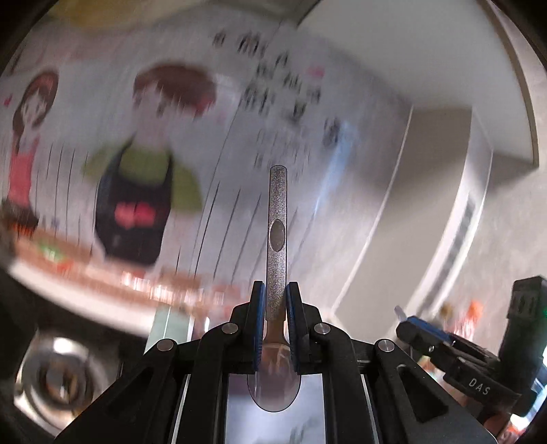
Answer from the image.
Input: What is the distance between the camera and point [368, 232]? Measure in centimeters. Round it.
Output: Roughly 50 cm.
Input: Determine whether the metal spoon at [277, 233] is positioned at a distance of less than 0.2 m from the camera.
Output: yep
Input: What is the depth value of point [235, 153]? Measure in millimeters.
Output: 360 mm.
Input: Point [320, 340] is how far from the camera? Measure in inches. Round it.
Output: It's 3 in away.
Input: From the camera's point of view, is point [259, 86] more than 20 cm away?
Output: yep
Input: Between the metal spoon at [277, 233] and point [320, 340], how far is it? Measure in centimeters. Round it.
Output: My estimate is 8 cm.
